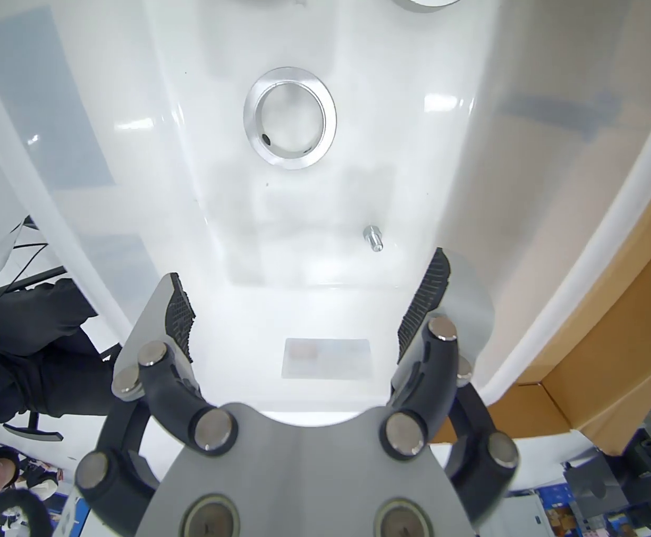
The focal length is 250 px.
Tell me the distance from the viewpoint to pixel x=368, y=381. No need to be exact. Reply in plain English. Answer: 16 centimeters, roughly.
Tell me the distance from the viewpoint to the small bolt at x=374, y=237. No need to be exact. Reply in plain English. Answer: 18 centimeters, roughly.
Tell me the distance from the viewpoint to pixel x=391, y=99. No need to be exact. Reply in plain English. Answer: 13 centimeters, roughly.
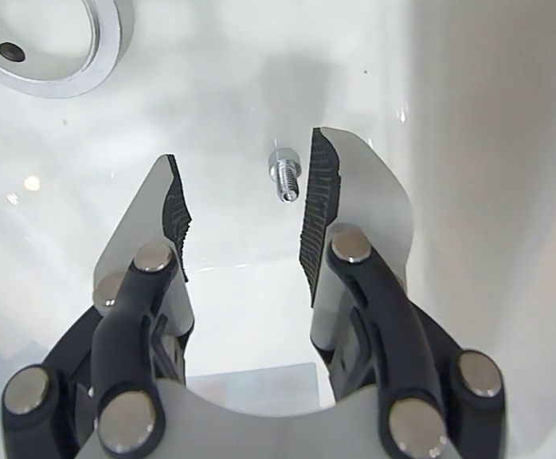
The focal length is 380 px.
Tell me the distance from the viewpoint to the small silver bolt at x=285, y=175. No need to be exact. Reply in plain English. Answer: 14 centimeters, roughly.
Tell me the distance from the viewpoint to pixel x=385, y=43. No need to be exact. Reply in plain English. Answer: 11 centimeters, roughly.
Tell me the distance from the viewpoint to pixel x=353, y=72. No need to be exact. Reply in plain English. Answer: 12 centimeters, roughly.
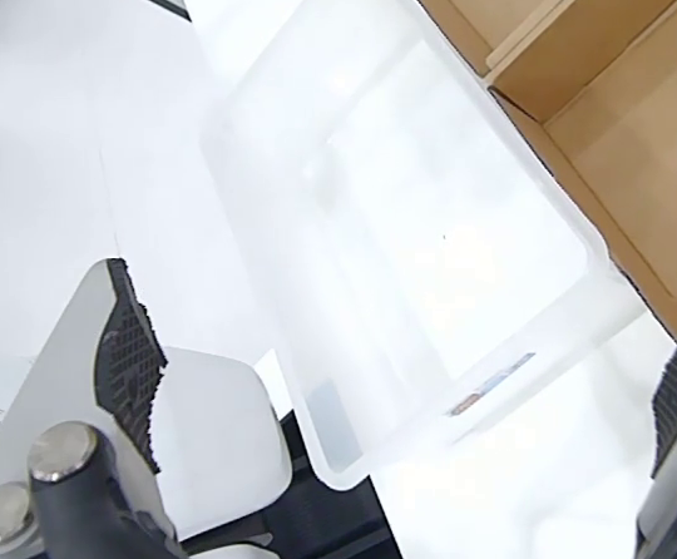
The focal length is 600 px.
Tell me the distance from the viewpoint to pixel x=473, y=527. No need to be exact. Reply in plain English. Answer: 38 centimeters, roughly.
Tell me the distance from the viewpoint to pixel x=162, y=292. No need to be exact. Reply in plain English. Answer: 209 centimeters, roughly.
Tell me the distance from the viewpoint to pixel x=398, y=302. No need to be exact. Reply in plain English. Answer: 44 centimeters, roughly.
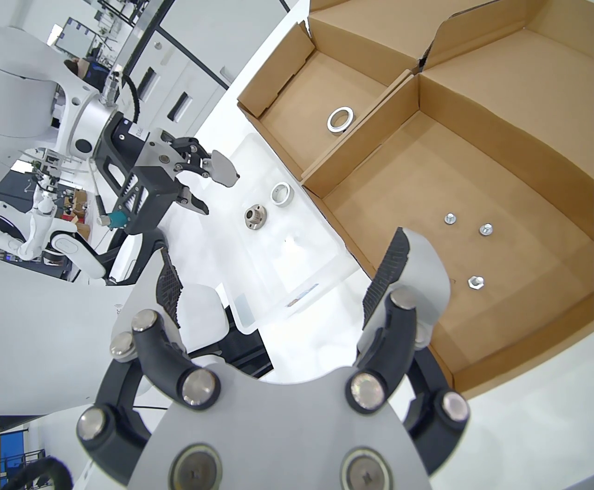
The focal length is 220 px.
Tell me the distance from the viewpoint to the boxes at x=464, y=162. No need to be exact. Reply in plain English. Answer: 28 centimeters, roughly.
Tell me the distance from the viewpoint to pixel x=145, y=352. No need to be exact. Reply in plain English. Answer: 7 centimeters, roughly.
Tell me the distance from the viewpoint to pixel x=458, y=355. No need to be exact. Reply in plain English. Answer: 24 centimeters, roughly.
